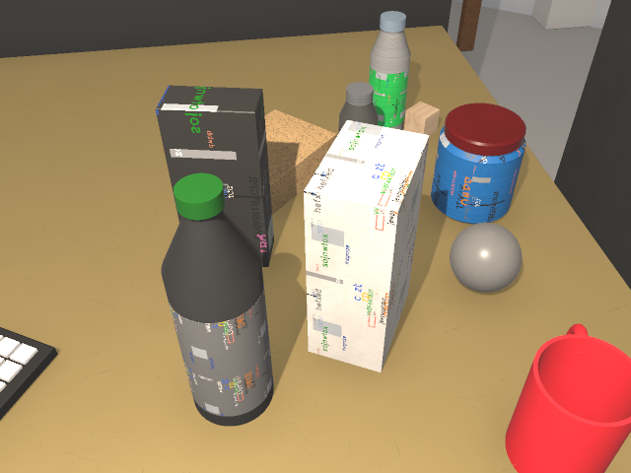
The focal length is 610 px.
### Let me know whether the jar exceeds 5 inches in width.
no

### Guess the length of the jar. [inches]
5.0 inches

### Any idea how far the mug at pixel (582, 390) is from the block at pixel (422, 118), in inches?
16.3 inches

